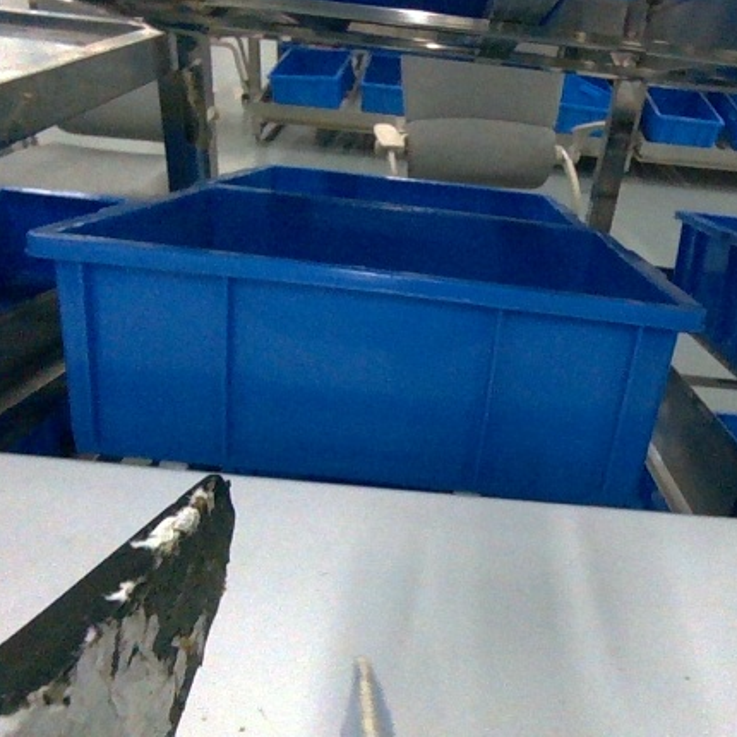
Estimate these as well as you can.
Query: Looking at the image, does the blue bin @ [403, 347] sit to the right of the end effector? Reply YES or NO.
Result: NO
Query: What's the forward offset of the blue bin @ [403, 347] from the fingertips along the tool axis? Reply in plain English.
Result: Around 337 millimetres forward.
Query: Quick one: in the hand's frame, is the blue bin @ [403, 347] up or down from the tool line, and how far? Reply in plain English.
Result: The gripper should go 179 millimetres down.
